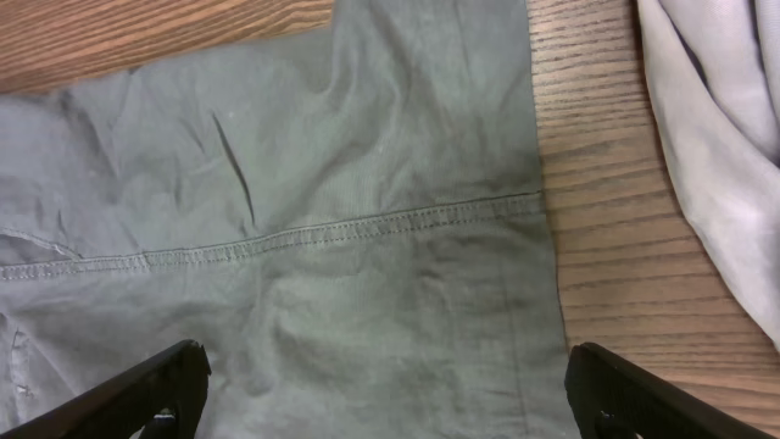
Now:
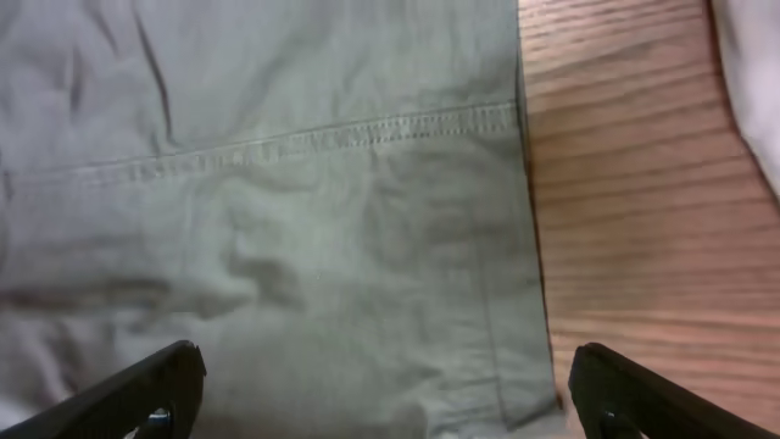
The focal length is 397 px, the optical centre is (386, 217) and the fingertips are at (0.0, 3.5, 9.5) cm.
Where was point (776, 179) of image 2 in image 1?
[716, 259]
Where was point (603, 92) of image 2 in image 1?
[573, 179]
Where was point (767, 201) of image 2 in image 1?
[712, 276]
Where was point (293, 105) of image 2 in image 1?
[342, 197]
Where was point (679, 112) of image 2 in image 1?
[635, 199]
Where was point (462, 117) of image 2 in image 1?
[495, 206]
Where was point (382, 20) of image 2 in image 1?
[422, 126]
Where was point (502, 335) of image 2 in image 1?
[533, 404]
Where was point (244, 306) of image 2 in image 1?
[288, 381]
